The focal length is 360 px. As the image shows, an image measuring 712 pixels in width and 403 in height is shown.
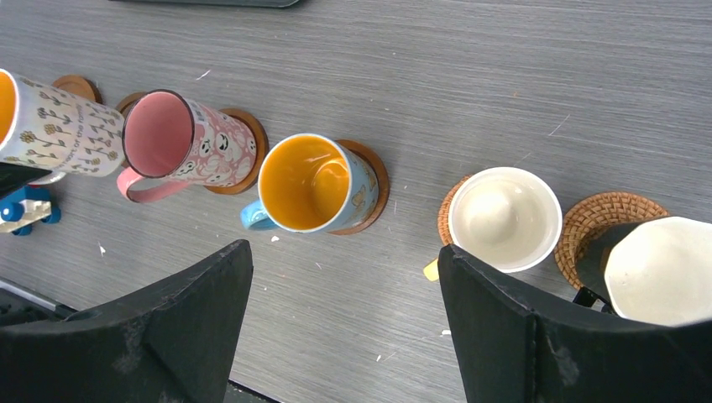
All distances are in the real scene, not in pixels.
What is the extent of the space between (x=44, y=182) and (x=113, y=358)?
2.079 ft

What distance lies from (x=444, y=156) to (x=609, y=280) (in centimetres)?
19.6

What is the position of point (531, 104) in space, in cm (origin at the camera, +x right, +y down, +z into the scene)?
(18.5, -10.4, 37.1)

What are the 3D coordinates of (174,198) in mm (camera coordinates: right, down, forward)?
(-240, -10, 490)

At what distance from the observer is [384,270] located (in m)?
0.409

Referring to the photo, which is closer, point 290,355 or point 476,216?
point 476,216

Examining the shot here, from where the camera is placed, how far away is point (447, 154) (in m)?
0.392

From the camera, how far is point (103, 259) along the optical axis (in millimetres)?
523

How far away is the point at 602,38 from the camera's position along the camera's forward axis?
1.161ft

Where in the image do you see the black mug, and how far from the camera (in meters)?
[663, 269], 0.259 meters

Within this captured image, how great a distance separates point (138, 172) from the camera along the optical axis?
0.349 m

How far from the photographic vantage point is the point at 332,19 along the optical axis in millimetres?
433

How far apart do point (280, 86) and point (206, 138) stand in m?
0.140

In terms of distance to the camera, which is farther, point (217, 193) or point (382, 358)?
point (217, 193)

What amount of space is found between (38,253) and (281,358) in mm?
436

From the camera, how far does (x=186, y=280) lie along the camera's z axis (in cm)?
10.0

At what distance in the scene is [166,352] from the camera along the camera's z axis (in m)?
0.081

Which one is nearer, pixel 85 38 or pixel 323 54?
pixel 323 54
